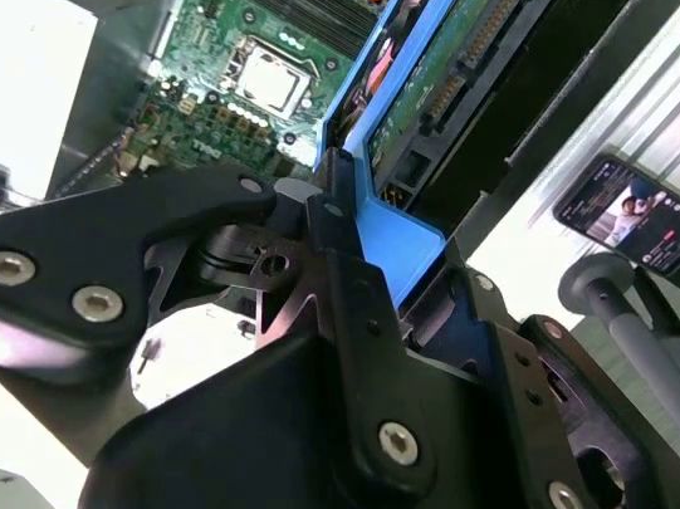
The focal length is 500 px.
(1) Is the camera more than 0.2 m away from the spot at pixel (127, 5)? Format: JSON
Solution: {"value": true}
